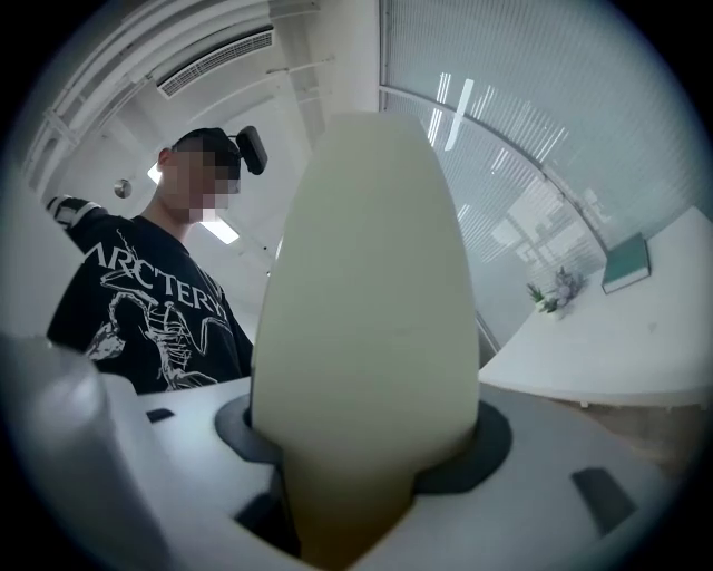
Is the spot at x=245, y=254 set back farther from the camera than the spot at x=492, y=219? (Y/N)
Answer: Y
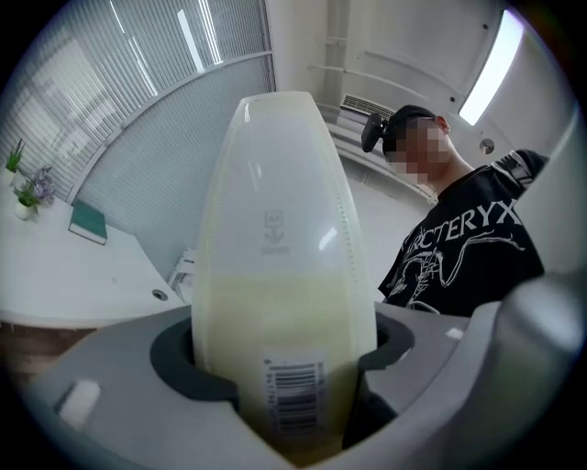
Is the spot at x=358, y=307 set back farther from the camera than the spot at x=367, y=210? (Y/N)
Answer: N
